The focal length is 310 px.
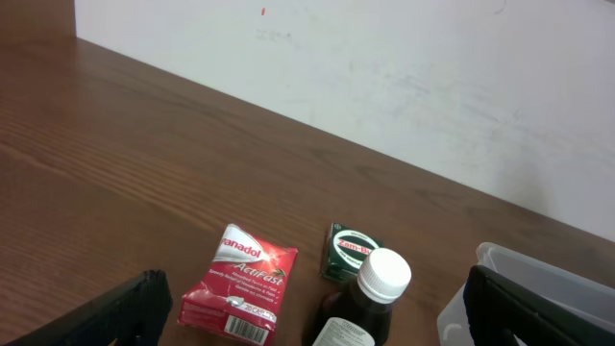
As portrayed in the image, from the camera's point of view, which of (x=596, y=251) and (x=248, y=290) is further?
(x=596, y=251)

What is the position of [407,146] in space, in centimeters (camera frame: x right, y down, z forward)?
(19.4, -5.4, 61.9)

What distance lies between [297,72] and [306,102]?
5.8 centimetres

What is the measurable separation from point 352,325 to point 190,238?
0.179m

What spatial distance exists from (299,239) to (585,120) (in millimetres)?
558

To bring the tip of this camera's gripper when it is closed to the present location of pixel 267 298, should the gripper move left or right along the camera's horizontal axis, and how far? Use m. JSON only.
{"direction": "left", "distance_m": 0.031}

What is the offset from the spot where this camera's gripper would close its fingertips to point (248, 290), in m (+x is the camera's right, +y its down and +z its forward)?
(-0.046, 0.055, 0.141)

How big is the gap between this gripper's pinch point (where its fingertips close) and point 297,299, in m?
0.210

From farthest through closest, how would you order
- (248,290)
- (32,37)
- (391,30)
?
(32,37)
(391,30)
(248,290)

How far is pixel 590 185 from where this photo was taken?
1.954 ft

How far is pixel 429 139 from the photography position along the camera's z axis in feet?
1.987

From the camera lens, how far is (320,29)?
548 millimetres

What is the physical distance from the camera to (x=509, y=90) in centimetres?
54.0

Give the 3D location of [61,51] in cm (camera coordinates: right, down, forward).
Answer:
(-45.3, -22.4, 56.4)

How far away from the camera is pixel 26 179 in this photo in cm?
30.2

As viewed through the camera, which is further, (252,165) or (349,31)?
(349,31)

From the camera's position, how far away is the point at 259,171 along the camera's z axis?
440 mm

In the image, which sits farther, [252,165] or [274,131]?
[274,131]

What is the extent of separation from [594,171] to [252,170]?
634 mm

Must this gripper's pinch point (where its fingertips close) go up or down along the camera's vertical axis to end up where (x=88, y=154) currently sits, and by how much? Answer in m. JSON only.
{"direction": "up", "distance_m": 0.056}

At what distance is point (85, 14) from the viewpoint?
0.608m

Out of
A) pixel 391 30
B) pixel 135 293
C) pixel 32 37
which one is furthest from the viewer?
pixel 32 37

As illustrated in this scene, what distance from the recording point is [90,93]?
0.471 metres

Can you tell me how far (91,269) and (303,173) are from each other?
0.290m

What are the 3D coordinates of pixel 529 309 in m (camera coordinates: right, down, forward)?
(0.048, 0.030, 0.067)

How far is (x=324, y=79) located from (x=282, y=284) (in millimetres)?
430

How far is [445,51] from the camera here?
52.9 cm
